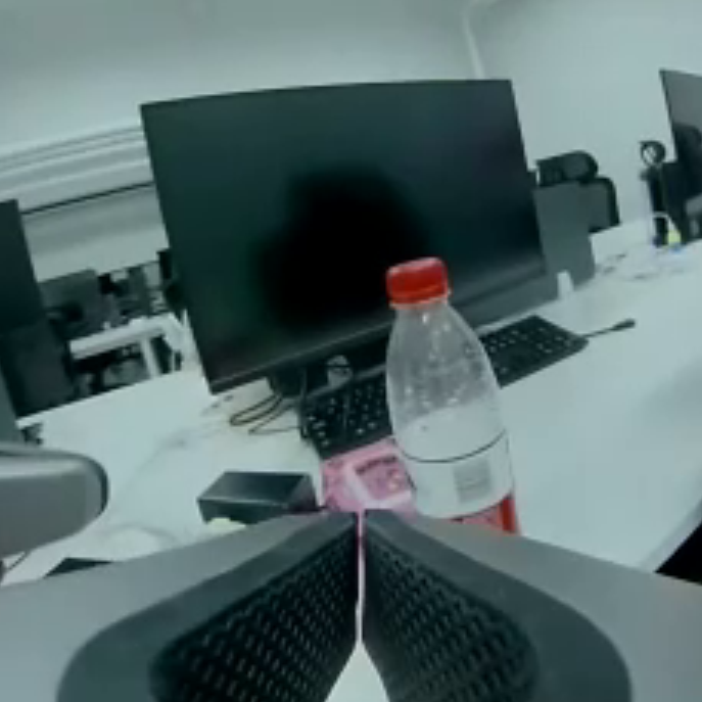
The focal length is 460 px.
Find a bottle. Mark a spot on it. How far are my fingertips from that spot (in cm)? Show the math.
Where the fingertips would meet: at (347, 505), depth ≈ 10.7 cm
Bottle: at (449, 400), depth ≈ 23.4 cm
Forward = object depth − fingertip depth = 23.4 − 10.7 = 12.7 cm
Right of the fingertips ≈ 4.5 cm
Down from the fingertips ≈ 0.5 cm
Straight-line distance = √(forward² + right² + down²) = √(12.7² + 4.5² + 0.5²) = 13.5 cm
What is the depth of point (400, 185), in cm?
65.7
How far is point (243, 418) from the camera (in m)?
0.724
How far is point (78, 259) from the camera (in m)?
2.847
